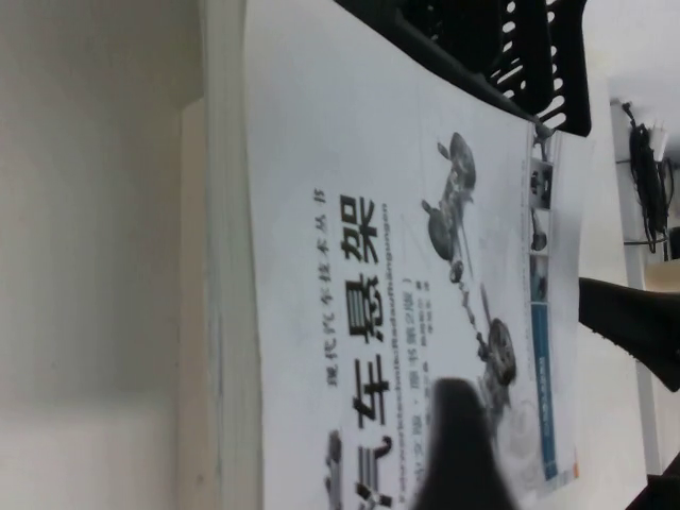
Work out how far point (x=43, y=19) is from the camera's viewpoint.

23.9cm

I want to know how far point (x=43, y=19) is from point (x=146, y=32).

4.8cm

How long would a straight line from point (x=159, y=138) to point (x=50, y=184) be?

5.7cm

